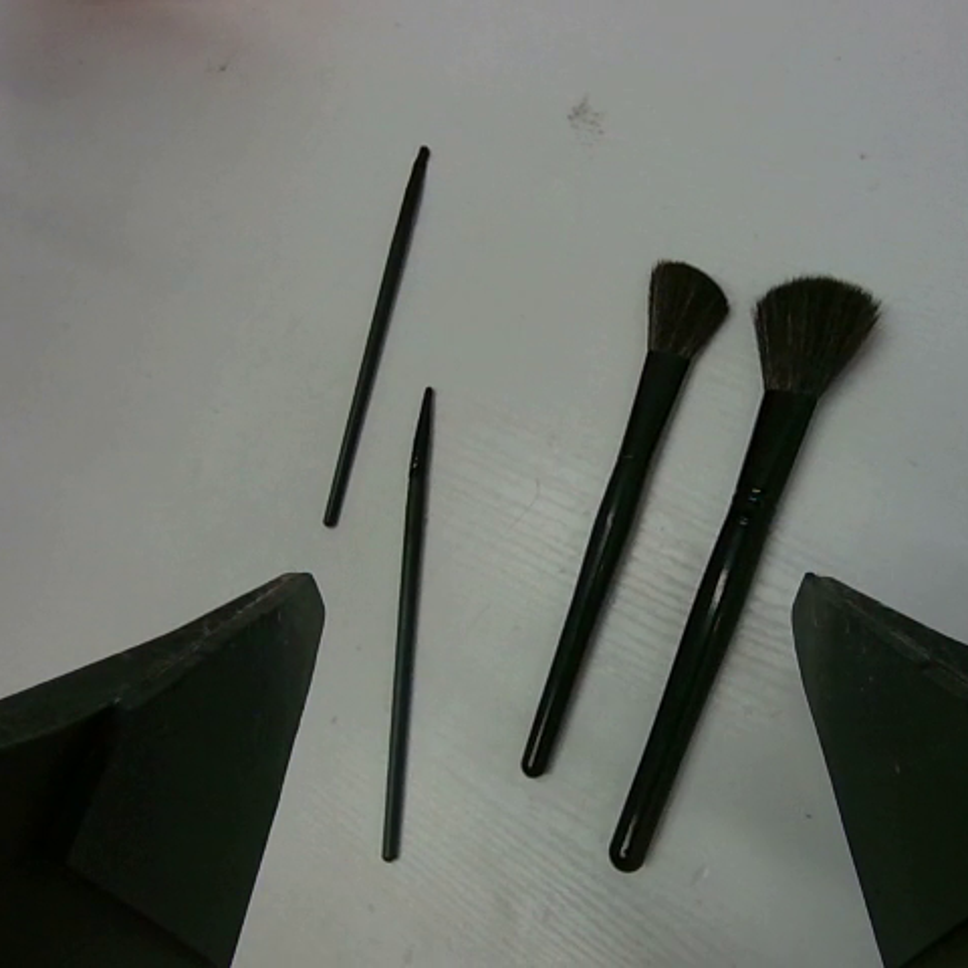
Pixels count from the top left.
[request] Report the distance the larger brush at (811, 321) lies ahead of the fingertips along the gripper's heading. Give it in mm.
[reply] It's 120 millimetres.
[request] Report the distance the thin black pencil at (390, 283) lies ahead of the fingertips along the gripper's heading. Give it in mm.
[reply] It's 180 millimetres.
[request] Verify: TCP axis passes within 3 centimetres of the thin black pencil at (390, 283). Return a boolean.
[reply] false
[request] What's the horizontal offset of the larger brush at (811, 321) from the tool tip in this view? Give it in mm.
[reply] From here, 81 millimetres right.
